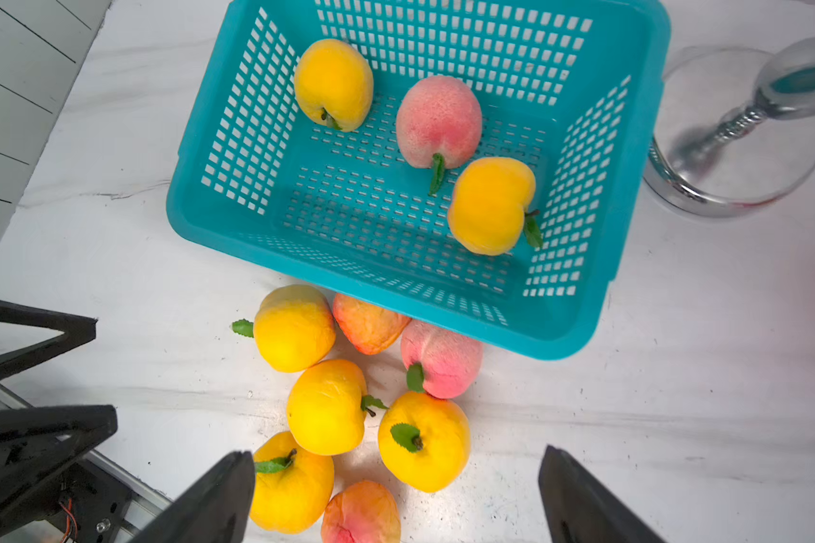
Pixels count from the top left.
Depth to the metal stand @ column 743, row 124, please. Roughly is fine.
11 in

which direction should the robot hand go, and how much, to face the metal stand @ column 743, row 124 straight on
Roughly is fine.
12 in right, 3 in up

